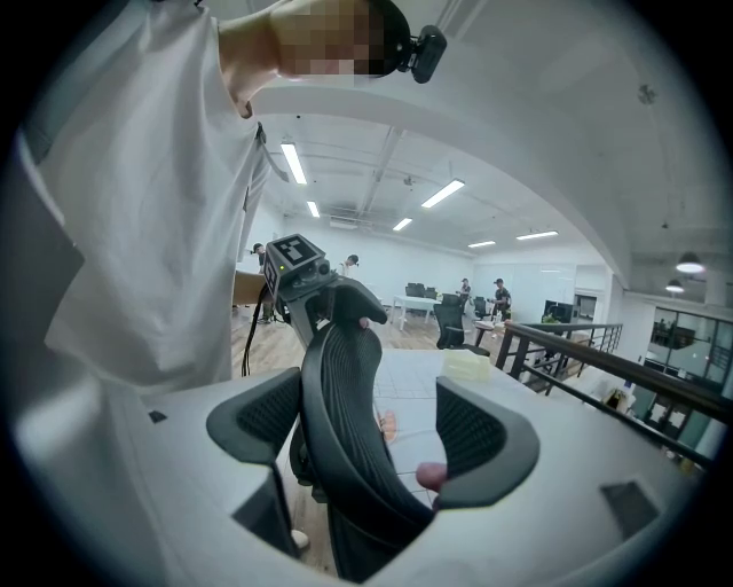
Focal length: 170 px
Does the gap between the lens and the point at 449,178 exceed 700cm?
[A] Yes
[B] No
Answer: B
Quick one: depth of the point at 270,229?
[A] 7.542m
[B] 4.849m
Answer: B
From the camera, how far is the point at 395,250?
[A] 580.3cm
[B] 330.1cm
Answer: A
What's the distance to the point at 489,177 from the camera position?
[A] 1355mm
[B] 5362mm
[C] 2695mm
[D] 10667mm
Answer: C
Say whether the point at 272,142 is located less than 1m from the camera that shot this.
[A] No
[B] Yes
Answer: A
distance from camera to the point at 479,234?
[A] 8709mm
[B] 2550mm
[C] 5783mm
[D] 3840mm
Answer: C
